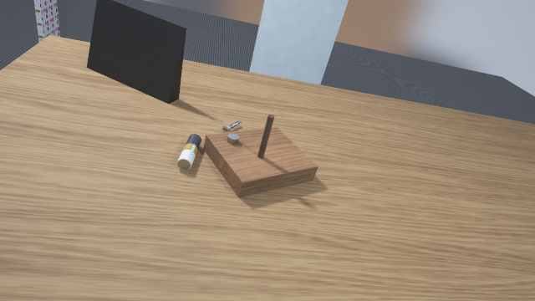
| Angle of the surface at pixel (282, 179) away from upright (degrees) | 0 |
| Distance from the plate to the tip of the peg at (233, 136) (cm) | 0.6 |
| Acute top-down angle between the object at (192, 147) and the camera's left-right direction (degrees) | 87 |
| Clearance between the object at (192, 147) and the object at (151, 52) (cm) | 9.2 |
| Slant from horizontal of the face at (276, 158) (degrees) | 0 |
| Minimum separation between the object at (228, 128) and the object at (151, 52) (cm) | 8.5 |
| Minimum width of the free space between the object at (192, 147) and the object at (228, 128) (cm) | 4.5 |
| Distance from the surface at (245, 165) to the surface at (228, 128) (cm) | 9.0 |
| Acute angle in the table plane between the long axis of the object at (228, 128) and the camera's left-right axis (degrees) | 57 |
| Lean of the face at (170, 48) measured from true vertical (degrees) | 13 |
